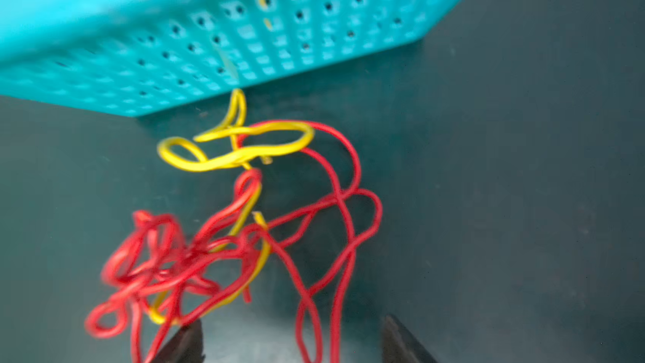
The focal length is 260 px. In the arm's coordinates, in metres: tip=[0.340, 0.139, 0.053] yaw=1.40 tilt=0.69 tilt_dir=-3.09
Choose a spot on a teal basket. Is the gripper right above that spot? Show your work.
Teal basket: at (132, 39)
Spot straight below the gripper: (302, 304)
Error right in the picture ~ -0.044 m
Error up in the picture ~ 0.090 m
Picture right, in the arm's axes = (cos(yaw), sin(yaw)) = (cos(1.40), sin(1.40)) = (0.170, 0.985)
Picture up, in the arm's axes = (-sin(yaw), cos(yaw)) = (-0.985, 0.170)
Move = error right * picture right + error up * picture up = -0.044 * (0.170, 0.985) + 0.090 * (-0.985, 0.170) = (-0.096, -0.028) m
Target = tip + move = (0.340, 0.139) + (-0.096, -0.028) = (0.244, 0.111) m
Length of the move = sqrt((-0.096)**2 + (-0.028)**2) = 0.100 m
Lined up (within 0.02 m)? 0.100 >= 0.02, so no
